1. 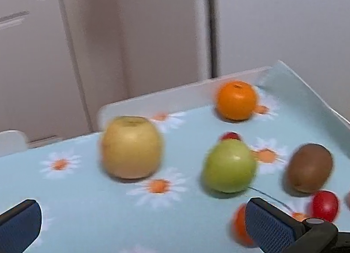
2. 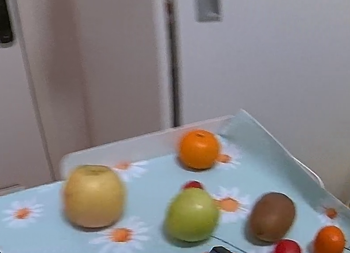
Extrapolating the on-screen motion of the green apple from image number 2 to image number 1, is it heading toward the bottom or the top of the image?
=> The top.
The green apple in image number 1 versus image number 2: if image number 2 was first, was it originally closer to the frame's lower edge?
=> Yes.
